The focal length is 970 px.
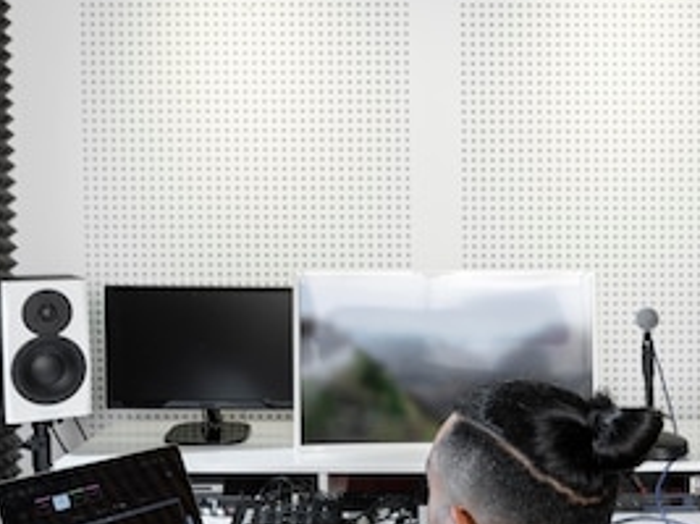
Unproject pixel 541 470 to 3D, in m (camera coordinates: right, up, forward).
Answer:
(0.22, -0.24, 1.08)

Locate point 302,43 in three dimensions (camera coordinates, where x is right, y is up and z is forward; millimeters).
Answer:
(-151, 731, 3445)

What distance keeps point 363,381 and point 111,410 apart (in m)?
1.26

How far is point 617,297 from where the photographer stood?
10.8 ft

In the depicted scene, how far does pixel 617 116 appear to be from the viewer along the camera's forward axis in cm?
335

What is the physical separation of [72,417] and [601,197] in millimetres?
1897

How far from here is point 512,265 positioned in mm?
3321

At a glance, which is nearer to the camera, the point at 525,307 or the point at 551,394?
the point at 551,394

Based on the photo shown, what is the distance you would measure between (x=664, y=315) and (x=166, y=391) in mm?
1689

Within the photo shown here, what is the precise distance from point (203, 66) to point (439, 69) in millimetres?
802

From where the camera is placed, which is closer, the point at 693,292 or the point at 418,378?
the point at 418,378

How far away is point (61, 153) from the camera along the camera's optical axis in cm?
350

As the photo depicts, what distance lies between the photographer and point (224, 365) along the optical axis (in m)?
3.05

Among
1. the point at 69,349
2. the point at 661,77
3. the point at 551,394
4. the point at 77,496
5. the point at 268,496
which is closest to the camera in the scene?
the point at 551,394

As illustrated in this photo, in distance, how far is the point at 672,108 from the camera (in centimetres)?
334

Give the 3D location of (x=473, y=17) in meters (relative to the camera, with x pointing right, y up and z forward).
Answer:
(0.43, 0.83, 3.42)

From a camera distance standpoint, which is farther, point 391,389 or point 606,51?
point 606,51

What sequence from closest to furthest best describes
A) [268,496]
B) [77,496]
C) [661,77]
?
[77,496] < [268,496] < [661,77]

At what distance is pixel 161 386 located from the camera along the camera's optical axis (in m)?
3.06

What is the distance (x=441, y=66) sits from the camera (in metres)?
3.40

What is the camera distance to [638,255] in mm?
3307

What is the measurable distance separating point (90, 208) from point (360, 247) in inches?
36.8

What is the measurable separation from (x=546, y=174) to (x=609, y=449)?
2369mm
